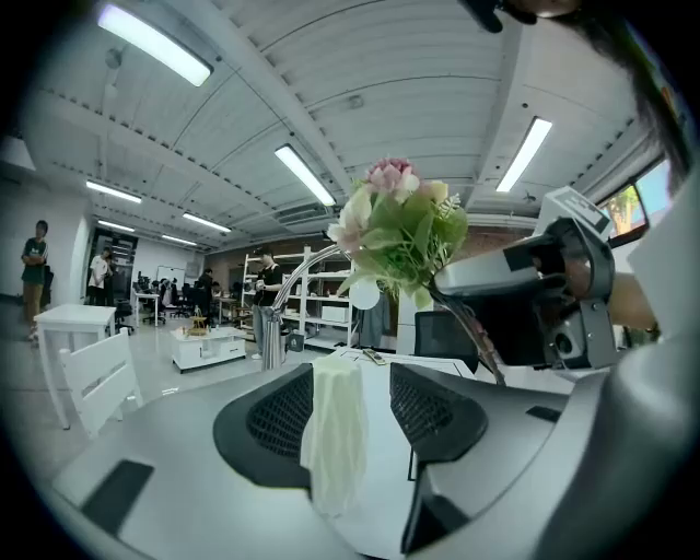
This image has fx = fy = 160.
(1) Give me the depth of pixel <442, 351>. Tell me briefly.
Solution: The depth is 1.04 metres.
(2) Give me the depth of pixel <256, 183>. Tell me briefly.
Solution: The depth is 2.29 metres.
(3) Give me the depth of pixel <206, 334>. Tell me briefly.
Solution: The depth is 1.69 metres.
(4) Give me the depth of pixel <375, 325>. Tell me briefly.
Solution: The depth is 2.53 metres.
(5) Give me the depth of pixel <244, 148>. Tell me briefly.
Solution: The depth is 1.54 metres.
(6) Give me the depth of pixel <463, 207>. Tell me briefly.
Solution: The depth is 2.44 metres.
(7) So how far away from us is pixel <395, 219> in this picture? Tell me briefly.
Solution: I'd say 0.14 metres.
(8) Please compute the straight-line distance between pixel <206, 334> and pixel <395, 219>. Tell me briefly.
Solution: Just about 2.59 metres.
